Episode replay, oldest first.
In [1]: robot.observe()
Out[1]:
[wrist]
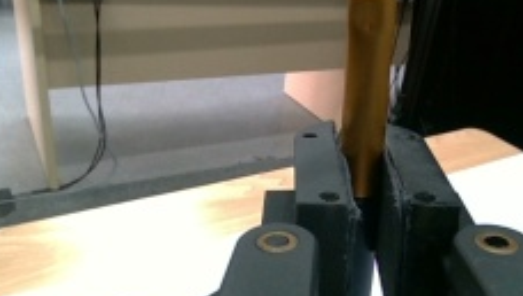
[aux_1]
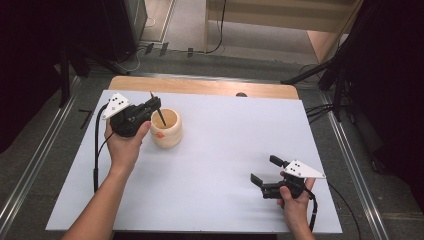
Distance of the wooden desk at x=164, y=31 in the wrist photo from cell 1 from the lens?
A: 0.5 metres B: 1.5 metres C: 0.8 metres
B
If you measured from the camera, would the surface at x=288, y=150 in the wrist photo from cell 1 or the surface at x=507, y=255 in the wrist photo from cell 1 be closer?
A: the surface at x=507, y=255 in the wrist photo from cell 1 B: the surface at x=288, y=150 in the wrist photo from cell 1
A
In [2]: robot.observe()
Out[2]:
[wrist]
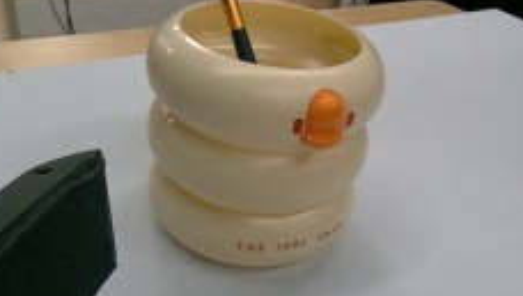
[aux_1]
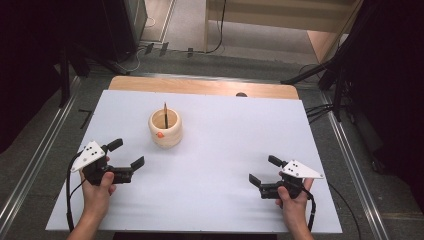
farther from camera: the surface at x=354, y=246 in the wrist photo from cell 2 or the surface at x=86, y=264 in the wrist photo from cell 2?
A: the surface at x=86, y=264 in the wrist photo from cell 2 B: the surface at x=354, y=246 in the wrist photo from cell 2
B
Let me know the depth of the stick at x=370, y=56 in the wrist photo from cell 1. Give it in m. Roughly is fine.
0.1 metres.
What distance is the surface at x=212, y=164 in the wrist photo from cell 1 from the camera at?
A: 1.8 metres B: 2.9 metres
A
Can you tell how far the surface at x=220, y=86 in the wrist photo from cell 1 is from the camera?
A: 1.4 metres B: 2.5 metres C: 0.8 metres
B
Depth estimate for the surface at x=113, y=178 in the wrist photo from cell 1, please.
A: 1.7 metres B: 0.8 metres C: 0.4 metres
A
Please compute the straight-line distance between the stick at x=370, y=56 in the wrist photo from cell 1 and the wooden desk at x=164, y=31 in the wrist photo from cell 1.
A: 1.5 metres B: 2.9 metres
A
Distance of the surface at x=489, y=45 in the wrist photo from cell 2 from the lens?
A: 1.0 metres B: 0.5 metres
B
